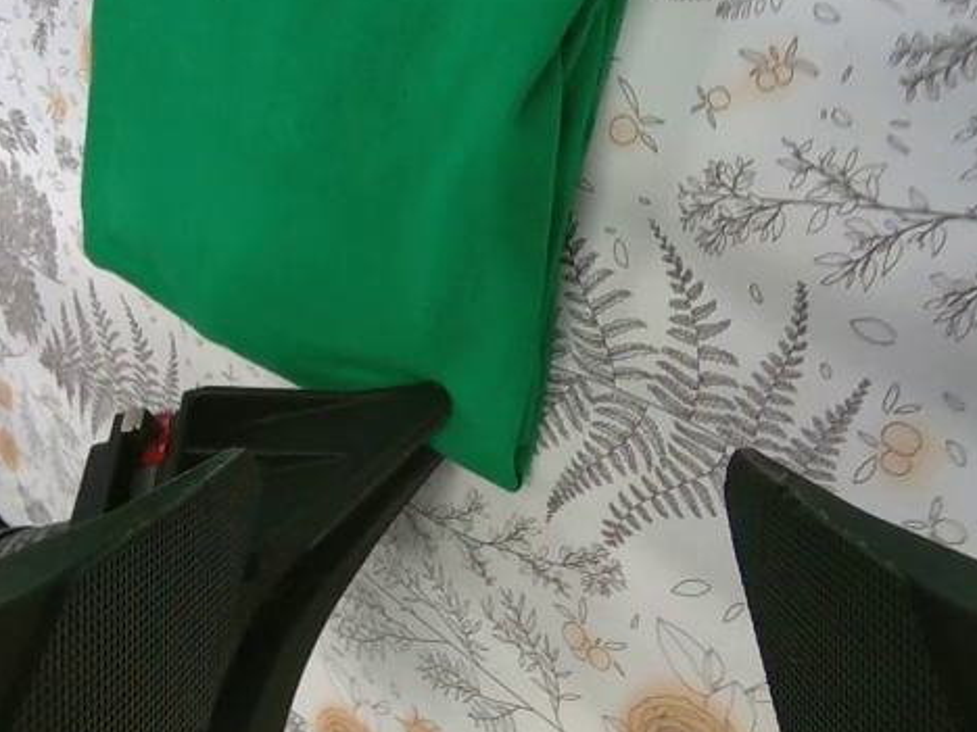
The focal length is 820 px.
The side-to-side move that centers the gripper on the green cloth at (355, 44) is 41 millimeters to the left.
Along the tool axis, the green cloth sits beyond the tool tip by 145 millimeters.
